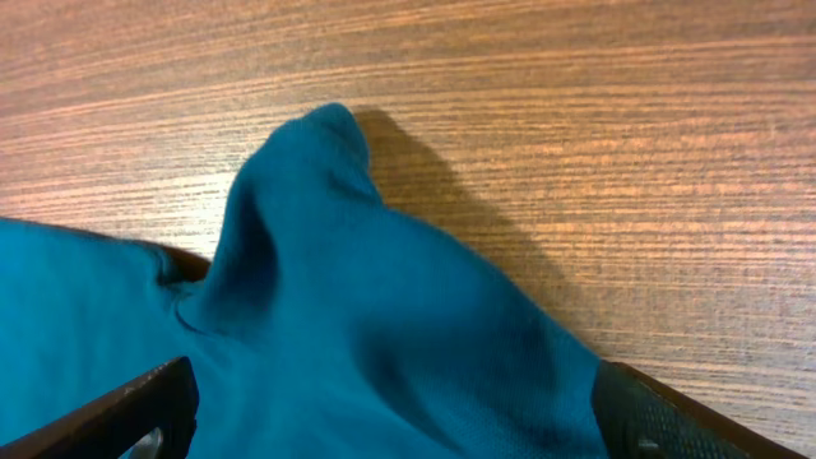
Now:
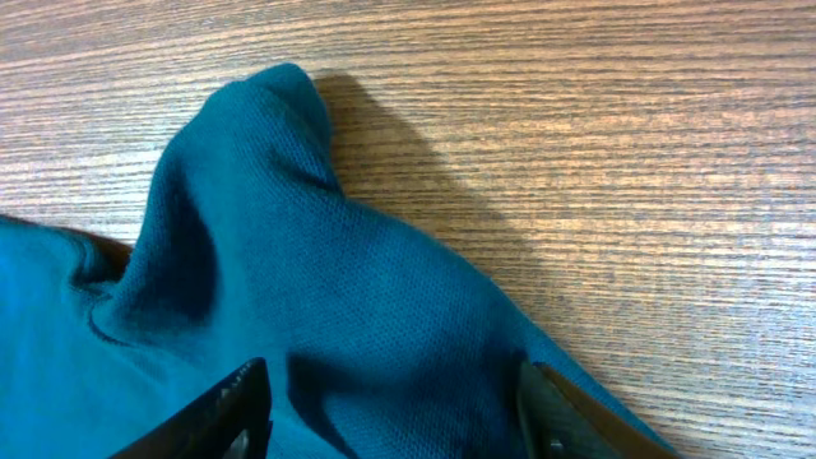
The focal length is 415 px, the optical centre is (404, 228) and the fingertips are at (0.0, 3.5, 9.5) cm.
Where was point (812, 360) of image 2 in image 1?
[759, 330]
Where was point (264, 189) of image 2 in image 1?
[323, 203]
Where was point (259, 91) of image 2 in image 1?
[316, 126]
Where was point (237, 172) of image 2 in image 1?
[301, 191]
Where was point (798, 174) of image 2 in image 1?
[740, 183]
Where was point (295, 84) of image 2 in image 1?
[342, 120]
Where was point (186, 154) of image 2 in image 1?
[256, 177]
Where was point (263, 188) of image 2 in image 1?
[322, 202]
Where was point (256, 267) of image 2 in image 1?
[316, 267]
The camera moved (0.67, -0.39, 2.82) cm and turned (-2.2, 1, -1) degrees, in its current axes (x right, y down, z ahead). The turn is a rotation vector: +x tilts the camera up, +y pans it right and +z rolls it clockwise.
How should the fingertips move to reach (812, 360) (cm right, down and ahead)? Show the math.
Same point in image 1: (759, 330)
Lens distortion: small
Corrected for the turn = (759, 330) rotated by (2.2, -1, 1) degrees = (742, 318)
Parallax in x = 742 - 812 = -70 px
Pixels from centre = 742 - 404 = 338 px
Depth = (focal length * move right - pixels from centre * move ahead) / parallax = (415 * 0.67 - 338 * 2.82) / (-70) = (278.05 - 953.16) / (-70) = -675.11 / (-70) = 9.6 cm
Right of the camera = (x - centre x) * depth / focal length = (812 - 404) * 9.6 / 415 = 9.4 cm
Down from the camera = (y - centre y) * depth / focal length = (360 - 228) * 9.6 / 415 = 3.1 cm
Offset = (right, down, depth) - fingertips = (9.4, 3.1, 9.6) - (0.0, 3.5, 9.5) = (9.4, -0.4, 0.1) cm
Between the fingers? no
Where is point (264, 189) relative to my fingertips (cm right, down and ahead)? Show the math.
Same point in image 1: (323, 203)
Lens distortion: small
Corrected for the turn = (323, 203) rotated by (2.2, -1, 1) degrees = (316, 185)
Parallax in x = 316 - 264 = 52 px
Pixels from centre = 316 - 404 = -88 px
Depth = (focal length * move right - pixels from centre * move ahead) / parallax = (415 * 0.67 - (-88) * 2.82) / 52 = (278.05 - (-248.16)) / 52 = 526.21 / 52 = 10.1 cm
Right of the camera = (x - centre x) * depth / focal length = (264 - 404) * 10.1 / 415 = -3.4 cm
Down from the camera = (y - centre y) * depth / focal length = (189 - 228) * 10.1 / 415 = -0.9 cm
Offset = (right, down, depth) - fingertips = (-3.4, -0.9, 10.1) - (0.0, 3.5, 9.5) = (-3.4, -4.4, 0.6) cm
Between the fingers? no
